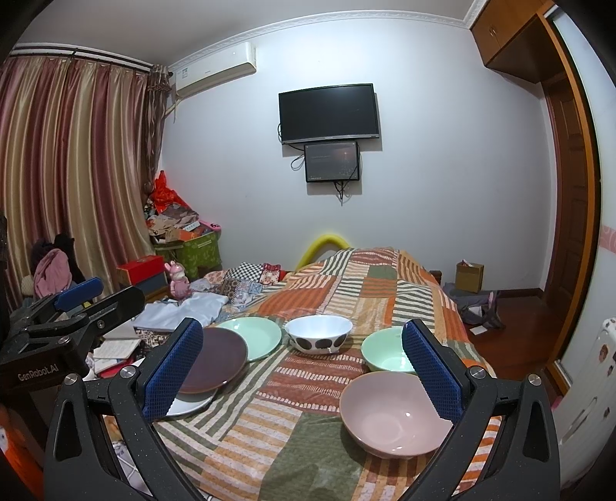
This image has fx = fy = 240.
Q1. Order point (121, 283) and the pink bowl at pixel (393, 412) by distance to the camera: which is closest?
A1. The pink bowl at pixel (393, 412)

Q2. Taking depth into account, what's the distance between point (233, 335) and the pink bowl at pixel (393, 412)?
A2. Approximately 34.7 cm

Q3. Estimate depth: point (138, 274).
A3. Approximately 107.9 cm

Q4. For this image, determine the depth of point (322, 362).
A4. Approximately 42.9 cm

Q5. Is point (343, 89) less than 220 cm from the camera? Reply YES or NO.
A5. YES

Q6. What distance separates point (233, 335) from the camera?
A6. Approximately 47.3 cm

